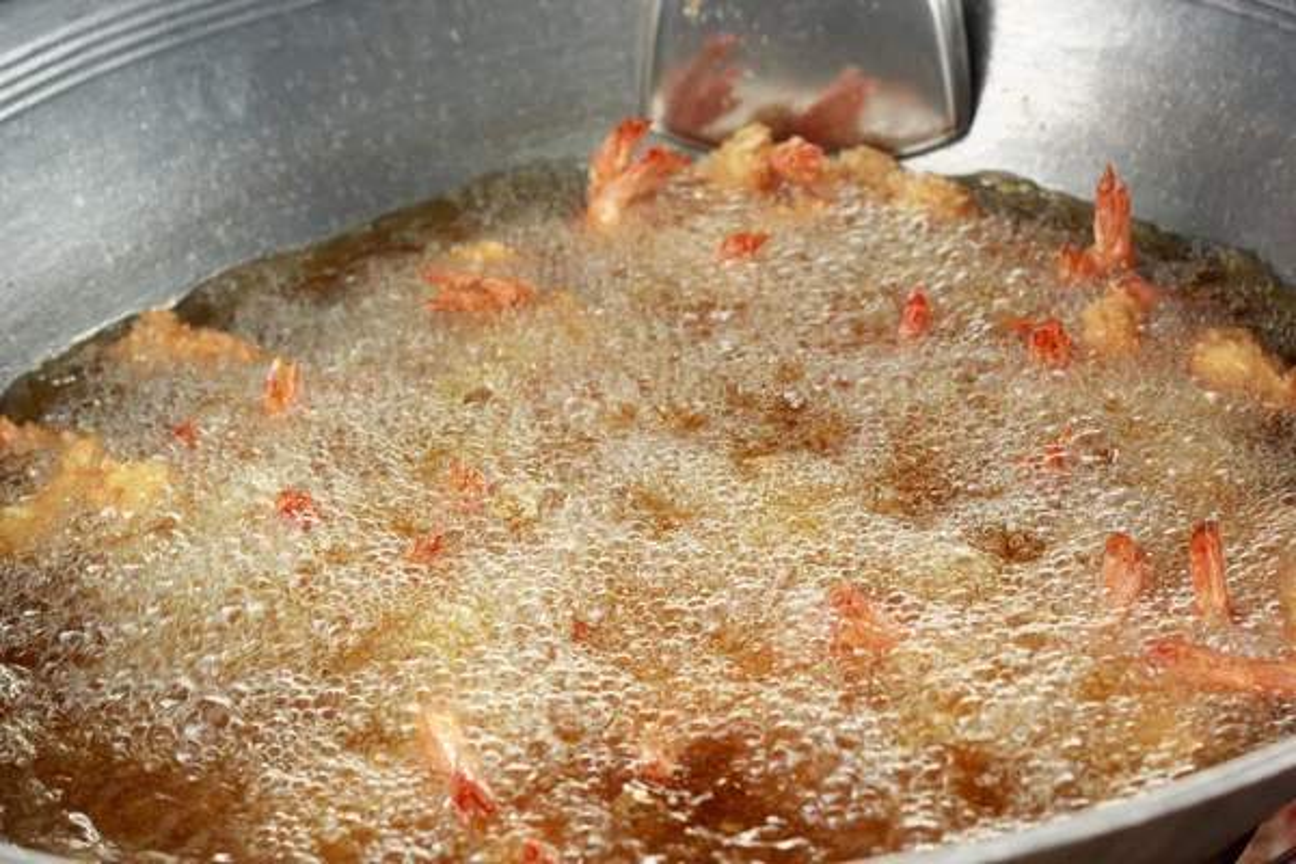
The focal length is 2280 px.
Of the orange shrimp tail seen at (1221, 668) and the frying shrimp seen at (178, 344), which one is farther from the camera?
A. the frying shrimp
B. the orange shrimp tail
A
